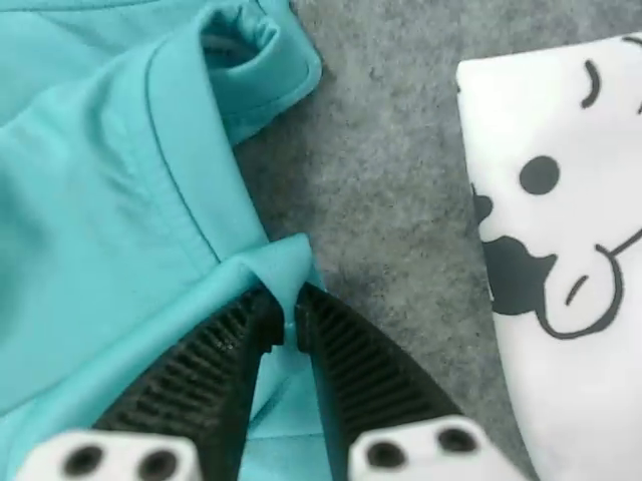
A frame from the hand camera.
Input: What depth would a depth sensor at the camera report for the point at (x=230, y=323) (inches)?
Output: 4.4 inches.
Input: what depth is the white shirt at pixel (x=562, y=219) at
(Unit: inches)
Output: 4.7 inches.
Input: Which one is farther, camera-wise: the point at (x=254, y=434) or the point at (x=578, y=76)?
Output: The point at (x=254, y=434).
